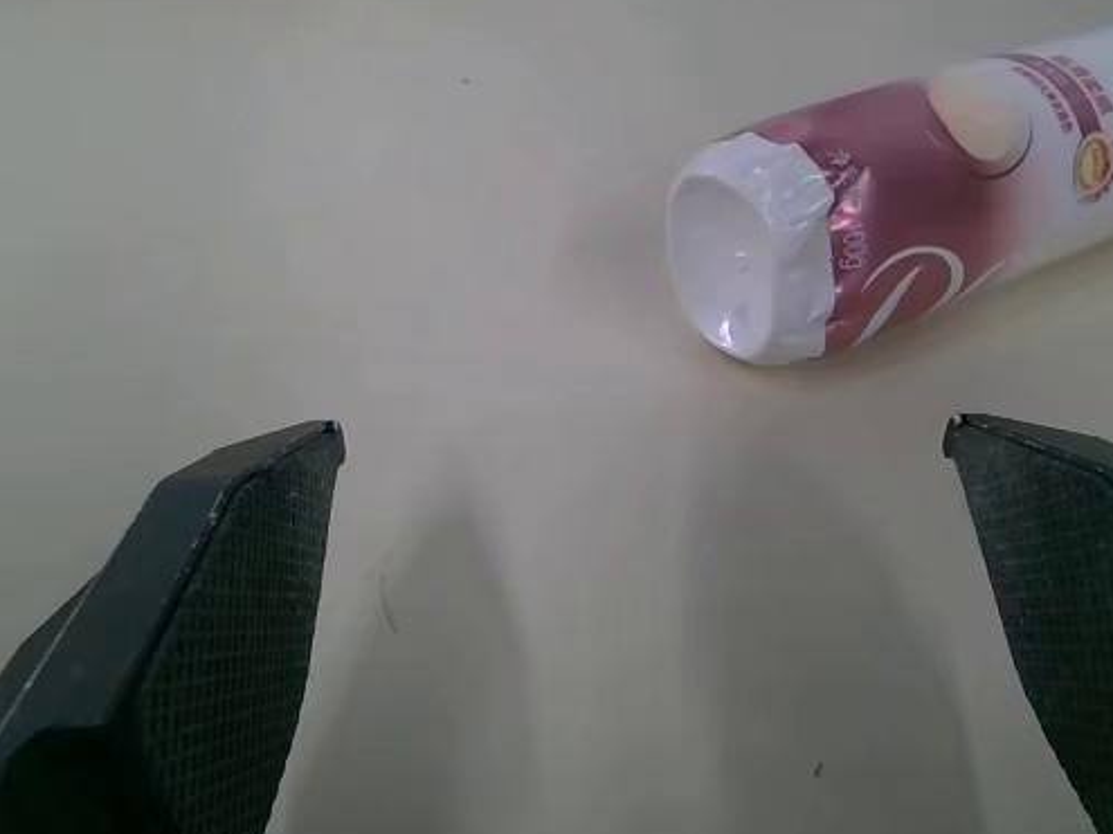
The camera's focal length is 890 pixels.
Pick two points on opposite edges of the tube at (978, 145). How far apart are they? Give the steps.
Real size ≈ 3.9 cm
Edge pixels: (952, 66), (1022, 275)
Apparent size = √((1022 - 952)² + (275 - 66)²) = 220 px
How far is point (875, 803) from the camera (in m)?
0.10
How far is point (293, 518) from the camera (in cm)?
8.3
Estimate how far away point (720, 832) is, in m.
0.10
